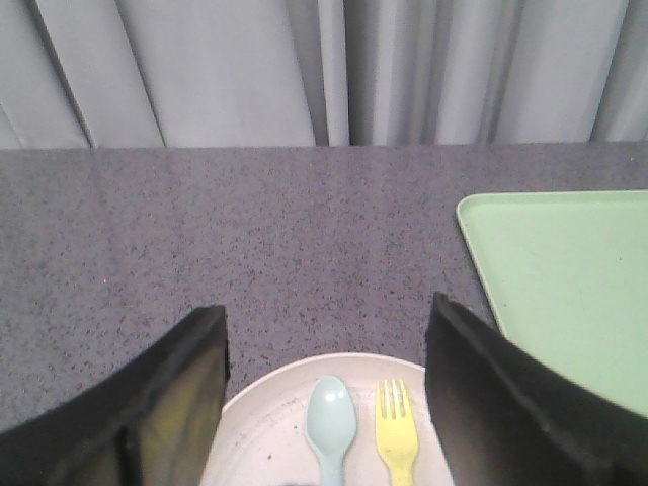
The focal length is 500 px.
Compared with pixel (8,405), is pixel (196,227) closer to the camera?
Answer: No.
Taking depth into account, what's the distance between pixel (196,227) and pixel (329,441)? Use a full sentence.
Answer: The actual distance between pixel (196,227) and pixel (329,441) is close to 268 millimetres.
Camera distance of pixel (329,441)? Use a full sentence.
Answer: The range from the camera to pixel (329,441) is 310 millimetres.
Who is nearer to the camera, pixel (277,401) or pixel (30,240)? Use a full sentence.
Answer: Comparing pixel (277,401) and pixel (30,240), the smaller distance from the camera belongs to pixel (277,401).
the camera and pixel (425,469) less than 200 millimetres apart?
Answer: No.
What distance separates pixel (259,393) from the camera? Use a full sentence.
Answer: Pixel (259,393) appears at a camera distance of 324 millimetres.
